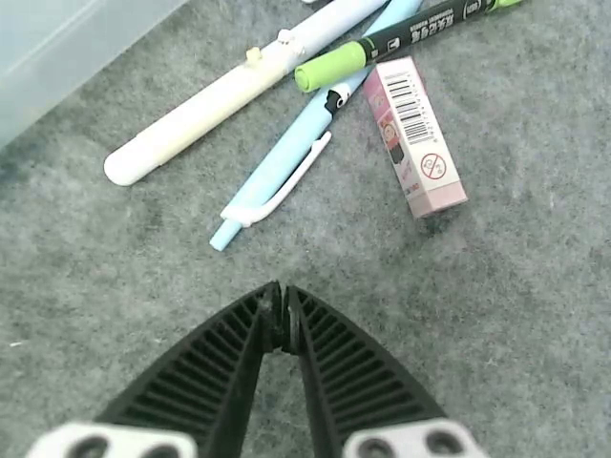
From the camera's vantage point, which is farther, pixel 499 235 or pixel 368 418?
pixel 499 235

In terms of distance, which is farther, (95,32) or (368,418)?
(95,32)

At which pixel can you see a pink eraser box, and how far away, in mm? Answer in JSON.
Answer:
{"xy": [414, 137], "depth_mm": 159}

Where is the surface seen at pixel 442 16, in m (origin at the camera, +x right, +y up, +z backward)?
(0.050, 0.084, -0.171)

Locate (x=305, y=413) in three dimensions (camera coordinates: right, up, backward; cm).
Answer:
(-0.3, -6.1, -14.3)

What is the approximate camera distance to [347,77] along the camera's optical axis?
6.43 inches

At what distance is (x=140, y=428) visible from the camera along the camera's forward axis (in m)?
0.075

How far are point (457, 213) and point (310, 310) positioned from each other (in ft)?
0.265

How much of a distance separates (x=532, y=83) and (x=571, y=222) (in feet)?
0.212

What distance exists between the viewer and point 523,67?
0.638ft

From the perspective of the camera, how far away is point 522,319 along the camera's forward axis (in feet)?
0.558

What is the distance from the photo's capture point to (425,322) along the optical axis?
160 millimetres

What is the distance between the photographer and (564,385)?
16.9 centimetres

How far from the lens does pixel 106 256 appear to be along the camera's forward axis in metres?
0.139

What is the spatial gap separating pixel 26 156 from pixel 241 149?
0.069 meters

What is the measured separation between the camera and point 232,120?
158 millimetres

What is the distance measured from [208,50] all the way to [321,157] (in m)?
0.057

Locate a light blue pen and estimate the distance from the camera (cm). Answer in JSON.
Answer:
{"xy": [276, 167], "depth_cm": 15.4}

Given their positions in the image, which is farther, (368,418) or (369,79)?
(369,79)
